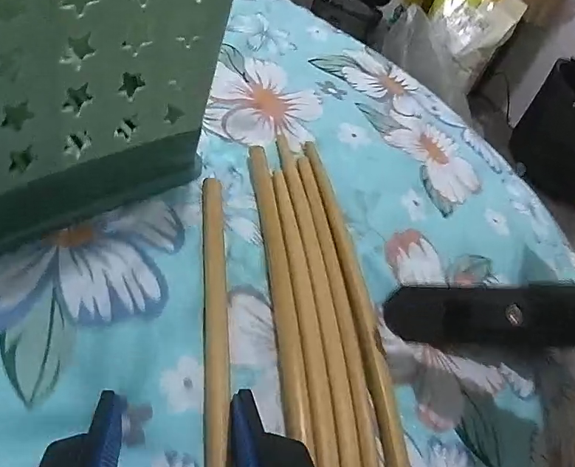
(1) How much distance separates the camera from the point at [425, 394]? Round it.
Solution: 15cm
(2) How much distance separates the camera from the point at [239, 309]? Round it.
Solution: 14cm
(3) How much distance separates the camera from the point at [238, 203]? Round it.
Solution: 17cm
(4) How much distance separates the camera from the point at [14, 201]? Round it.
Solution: 12cm
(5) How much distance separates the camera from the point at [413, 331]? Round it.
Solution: 13cm
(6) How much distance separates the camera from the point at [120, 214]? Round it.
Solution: 15cm
